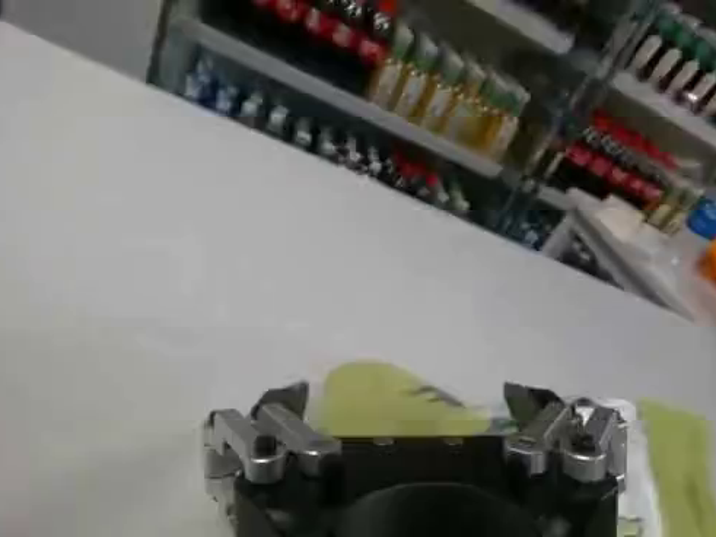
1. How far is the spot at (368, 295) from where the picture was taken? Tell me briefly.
Looks like 39.6 cm.
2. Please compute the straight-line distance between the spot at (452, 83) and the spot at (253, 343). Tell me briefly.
approx 114.7 cm
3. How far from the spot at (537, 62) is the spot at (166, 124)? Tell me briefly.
Somewhere around 122.9 cm.
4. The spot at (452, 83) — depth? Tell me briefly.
That's 126.3 cm.
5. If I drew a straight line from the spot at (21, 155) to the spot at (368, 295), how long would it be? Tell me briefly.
I'd say 27.0 cm.
